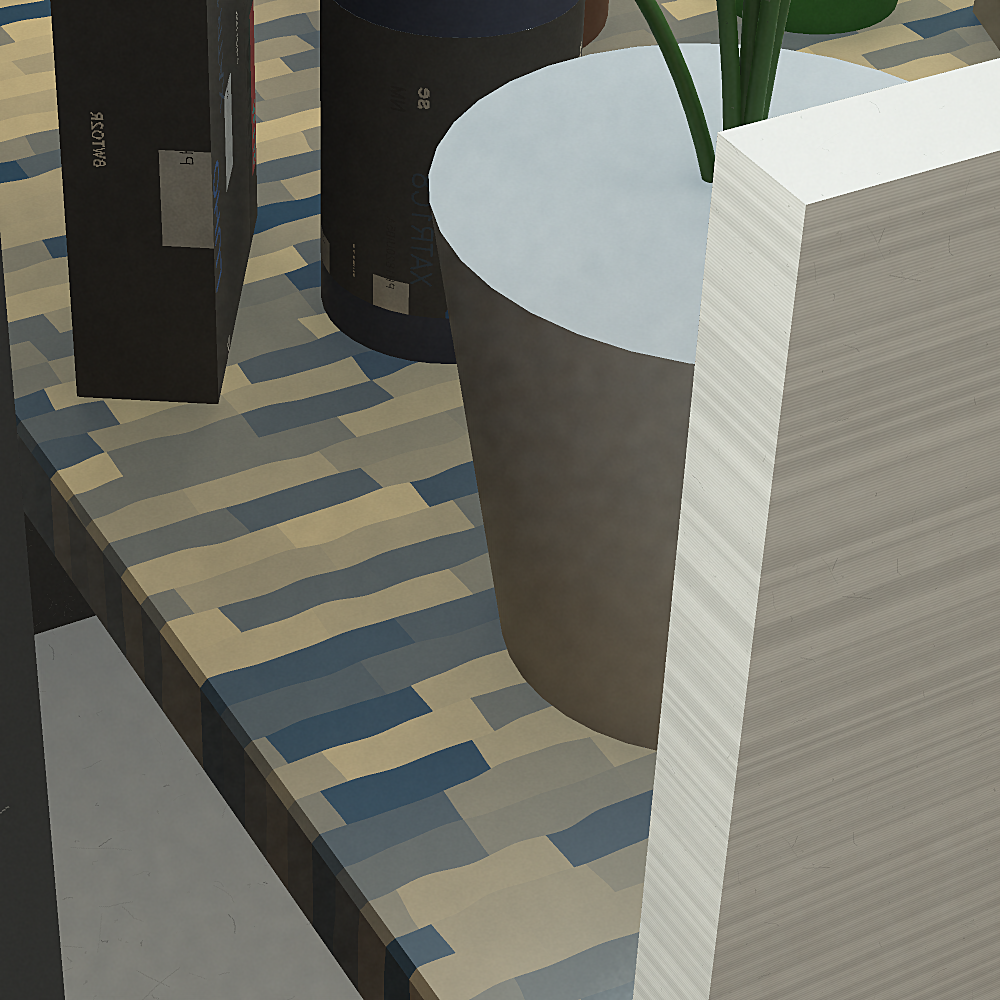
Between pixel <381, 314> and pixel <455, 188>, the lens is nearest to pixel <455, 188>.
Between pixel <623, 183> and pixel <226, 342>, the lens is nearest to pixel <623, 183>.
Between pixel <593, 492> and pixel <312, 139>, the lens is nearest to pixel <593, 492>.
The estimated depth of pixel <659, 626> from the camera is 603 mm.
Taking depth into account, pixel <312, 139> and pixel <226, 342> are 124 mm apart.
